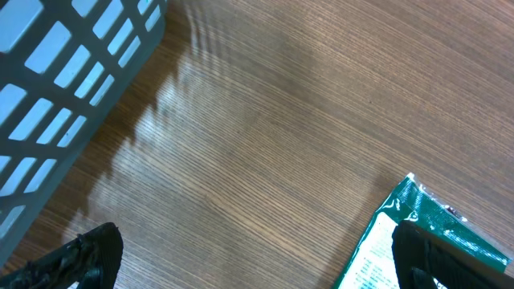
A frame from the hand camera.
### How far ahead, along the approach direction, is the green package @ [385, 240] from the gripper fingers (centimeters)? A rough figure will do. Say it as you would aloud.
Eleven centimetres.

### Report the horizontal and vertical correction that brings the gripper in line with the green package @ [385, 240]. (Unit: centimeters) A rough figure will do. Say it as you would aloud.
Right: twelve centimetres; down: eleven centimetres.

